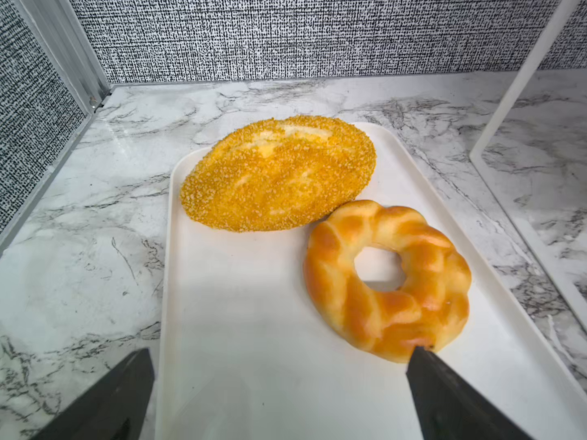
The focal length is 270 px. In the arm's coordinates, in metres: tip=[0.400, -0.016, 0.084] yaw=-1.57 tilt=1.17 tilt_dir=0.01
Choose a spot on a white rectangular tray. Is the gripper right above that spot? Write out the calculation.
White rectangular tray: at (262, 379)
Spot straight below the gripper: (278, 396)
Gap right in the picture ≈ -0.009 m
Gap up in the picture ≈ 0.007 m
Picture right, in the arm's axes = (cos(yaw), sin(yaw)) = (cos(-1.57), sin(-1.57)) = (0.001, -1.000)
Picture up, in the arm's axes = (-sin(yaw), cos(yaw)) = (1.000, 0.001)
Move = gap right × picture right + gap up × picture up = -0.009 × (0.001, -1.000) + 0.007 × (1.000, 0.001) = (0.007, 0.009) m
Goal = tip + move = (0.400, -0.016) + (0.007, 0.009) = (0.407, -0.007) m
Length of the move = √(0.007² + 0.009²) = 0.011 m
Lined up (within 0.02 m)? 0.011 < 0.02, so yes
